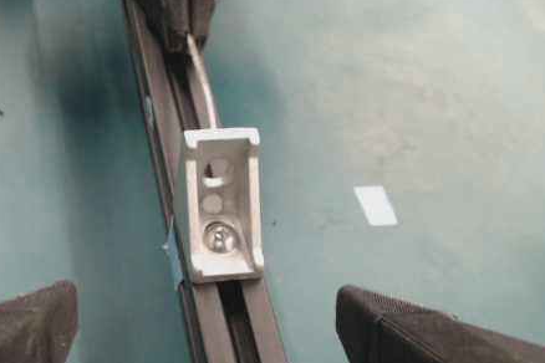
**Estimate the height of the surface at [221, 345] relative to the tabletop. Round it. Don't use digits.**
four centimetres

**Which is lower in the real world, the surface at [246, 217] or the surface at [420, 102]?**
the surface at [420, 102]

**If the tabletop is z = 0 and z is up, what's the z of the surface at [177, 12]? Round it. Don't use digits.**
five centimetres

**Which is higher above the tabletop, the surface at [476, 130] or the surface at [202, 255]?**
the surface at [202, 255]

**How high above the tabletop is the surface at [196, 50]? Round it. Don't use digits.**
four centimetres

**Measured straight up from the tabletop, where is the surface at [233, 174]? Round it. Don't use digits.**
five centimetres

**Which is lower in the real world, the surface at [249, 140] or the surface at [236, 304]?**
the surface at [236, 304]

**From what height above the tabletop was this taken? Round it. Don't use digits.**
twenty centimetres

